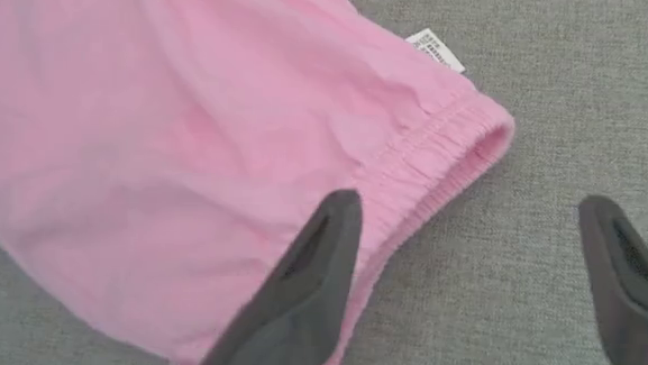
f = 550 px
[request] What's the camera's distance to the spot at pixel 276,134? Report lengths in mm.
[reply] Roughly 191 millimetres.
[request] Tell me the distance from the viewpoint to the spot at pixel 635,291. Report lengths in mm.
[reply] Roughly 75 millimetres.
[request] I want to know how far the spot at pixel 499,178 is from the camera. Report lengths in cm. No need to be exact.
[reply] Roughly 18 centimetres.
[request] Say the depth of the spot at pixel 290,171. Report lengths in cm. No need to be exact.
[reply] Roughly 19 centimetres.
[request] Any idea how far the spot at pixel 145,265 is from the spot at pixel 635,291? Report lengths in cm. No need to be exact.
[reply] Roughly 16 centimetres.
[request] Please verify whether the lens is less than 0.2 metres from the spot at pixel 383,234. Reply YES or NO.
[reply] YES.
